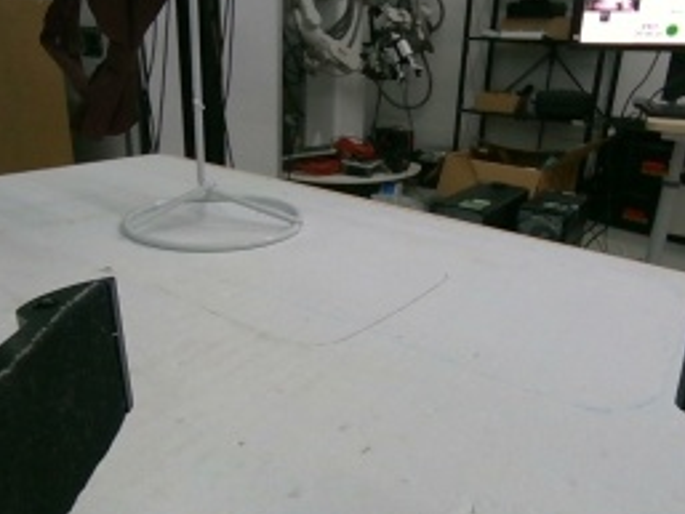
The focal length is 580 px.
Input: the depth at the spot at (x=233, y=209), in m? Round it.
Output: 0.49
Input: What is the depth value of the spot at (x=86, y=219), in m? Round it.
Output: 0.45
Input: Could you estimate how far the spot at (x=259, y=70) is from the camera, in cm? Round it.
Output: 247
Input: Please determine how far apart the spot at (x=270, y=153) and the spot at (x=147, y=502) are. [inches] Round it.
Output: 100
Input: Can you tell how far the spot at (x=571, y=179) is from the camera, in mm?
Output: 2740
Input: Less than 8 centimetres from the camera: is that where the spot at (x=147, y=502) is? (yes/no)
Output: no
